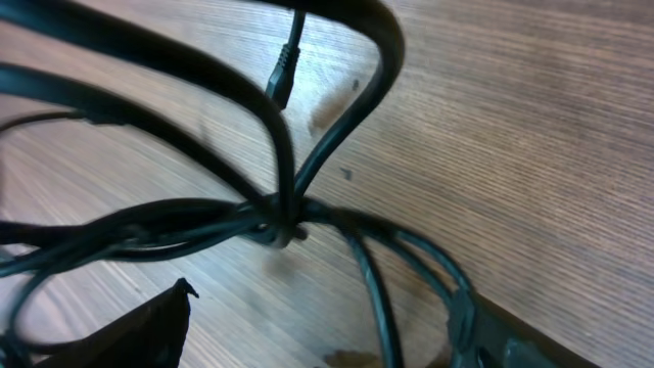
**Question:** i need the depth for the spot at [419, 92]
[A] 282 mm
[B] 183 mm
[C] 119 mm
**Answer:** B

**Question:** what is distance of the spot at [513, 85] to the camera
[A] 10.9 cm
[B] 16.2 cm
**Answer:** B

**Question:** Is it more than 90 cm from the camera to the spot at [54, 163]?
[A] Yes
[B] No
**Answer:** B

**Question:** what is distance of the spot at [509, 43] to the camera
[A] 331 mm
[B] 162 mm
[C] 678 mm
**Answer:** B

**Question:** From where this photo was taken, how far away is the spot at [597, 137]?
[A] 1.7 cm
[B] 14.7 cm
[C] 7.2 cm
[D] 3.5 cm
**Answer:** B

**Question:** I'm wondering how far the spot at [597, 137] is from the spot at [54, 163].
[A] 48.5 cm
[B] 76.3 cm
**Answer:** A

